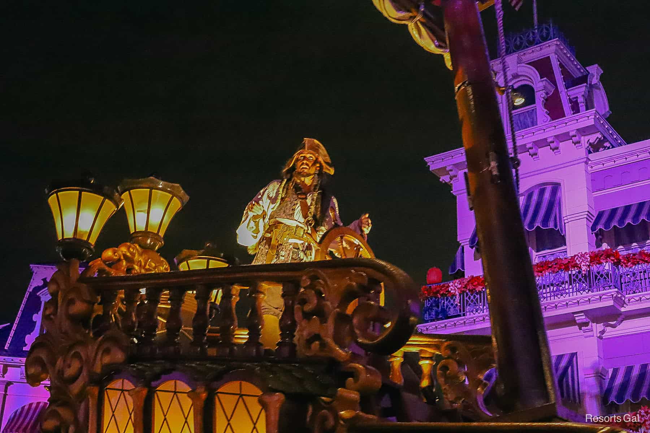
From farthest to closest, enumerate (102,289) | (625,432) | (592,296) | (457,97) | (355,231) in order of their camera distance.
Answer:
(592,296), (355,231), (102,289), (457,97), (625,432)

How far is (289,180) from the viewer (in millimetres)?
7070

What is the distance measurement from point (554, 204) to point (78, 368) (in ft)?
52.8

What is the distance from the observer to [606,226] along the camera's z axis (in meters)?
18.3

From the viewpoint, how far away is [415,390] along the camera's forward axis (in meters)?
5.55

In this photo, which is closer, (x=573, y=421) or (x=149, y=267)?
(x=573, y=421)

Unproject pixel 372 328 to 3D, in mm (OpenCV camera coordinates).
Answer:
(313, 736, 4934)

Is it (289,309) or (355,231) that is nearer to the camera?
(289,309)

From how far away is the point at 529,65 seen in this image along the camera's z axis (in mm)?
21188

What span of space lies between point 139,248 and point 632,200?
48.9 feet

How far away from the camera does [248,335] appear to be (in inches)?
194

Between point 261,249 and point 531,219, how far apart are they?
1364 cm

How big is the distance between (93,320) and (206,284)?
1.05 meters

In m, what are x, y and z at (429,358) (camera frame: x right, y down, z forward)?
(0.83, 1.12, 5.93)

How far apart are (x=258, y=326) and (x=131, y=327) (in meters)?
0.97

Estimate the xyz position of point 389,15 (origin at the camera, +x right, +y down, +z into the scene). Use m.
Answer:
(0.44, -1.38, 5.15)

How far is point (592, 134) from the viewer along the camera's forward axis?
19234 mm

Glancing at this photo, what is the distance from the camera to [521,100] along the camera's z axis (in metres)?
21.1

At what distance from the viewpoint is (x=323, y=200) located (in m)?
7.00

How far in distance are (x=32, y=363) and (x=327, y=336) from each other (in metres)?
2.40

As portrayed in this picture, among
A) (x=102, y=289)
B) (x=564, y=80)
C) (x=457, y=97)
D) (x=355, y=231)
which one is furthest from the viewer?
(x=564, y=80)

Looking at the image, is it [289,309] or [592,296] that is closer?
[289,309]

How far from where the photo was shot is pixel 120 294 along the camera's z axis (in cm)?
607
